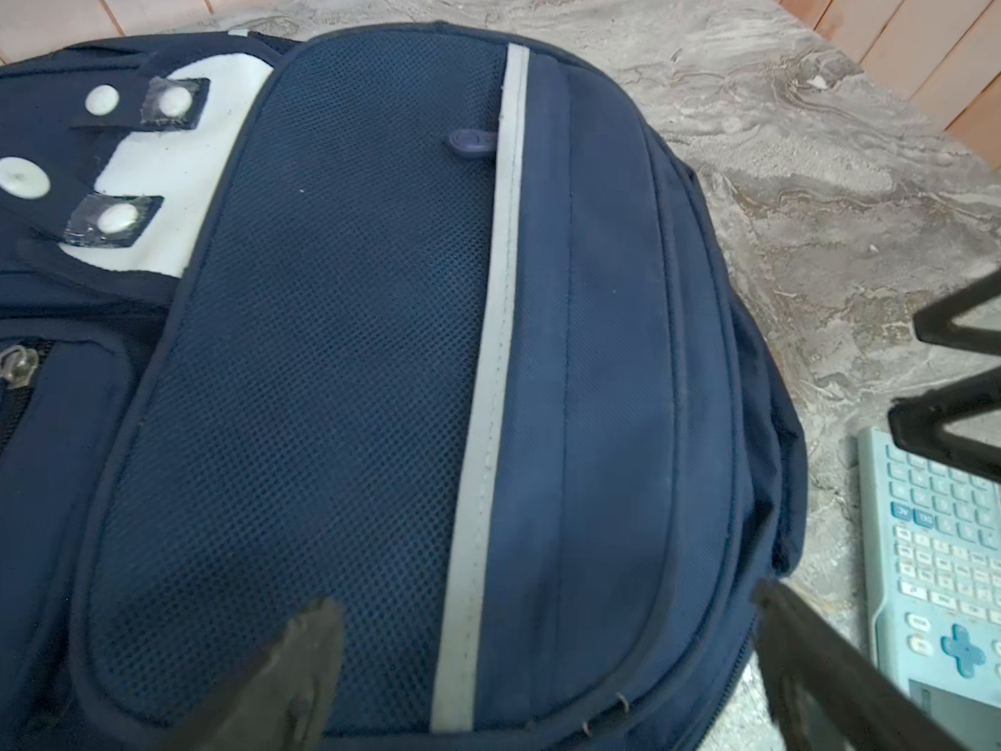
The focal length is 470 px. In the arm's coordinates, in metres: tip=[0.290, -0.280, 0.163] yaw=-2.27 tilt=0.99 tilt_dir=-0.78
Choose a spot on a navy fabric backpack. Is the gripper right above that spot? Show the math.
Navy fabric backpack: pixel (322, 326)
Spot straight below the gripper: (530, 617)
Error right in the image ≈ -0.066 m
Error up in the image ≈ 0.074 m
Image right, in the arm's axes = (cos(yaw), sin(yaw)) = (cos(-2.27), sin(-2.27)) = (-0.644, -0.765)
Image up, in the arm's axes = (-sin(yaw), cos(yaw)) = (0.765, -0.644)
Move = error right · image right + error up · image up = -0.066 · (-0.644, -0.765) + 0.074 · (0.765, -0.644) = (0.099, 0.003) m
Target = tip + move = (0.290, -0.280) + (0.099, 0.003) = (0.389, -0.277) m
Distance to move = √(0.099² + 0.003²) = 0.099 m
Lined up (within 0.02 m)? 0.099 ≥ 0.02, so no
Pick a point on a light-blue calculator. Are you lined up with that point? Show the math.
Light-blue calculator: pixel (947, 621)
Spot straight below the gripper: (530, 617)
Error right in the image ≈ 0.226 m
Error up in the image ≈ 0.000 m
Image right, in the arm's axes = (cos(yaw), sin(yaw)) = (cos(-2.27), sin(-2.27)) = (-0.644, -0.765)
Image up, in the arm's axes = (-sin(yaw), cos(yaw)) = (0.765, -0.644)
Move = error right · image right + error up · image up = 0.226 · (-0.644, -0.765) + 0.000 · (0.765, -0.644) = (-0.146, -0.173) m
Target = tip + move = (0.290, -0.280) + (-0.146, -0.173) = (0.144, -0.453) m
Distance to move = √((-0.146)² + (-0.173)²) = 0.226 m
Lined up (within 0.02 m)? 0.226 ≥ 0.02, so no
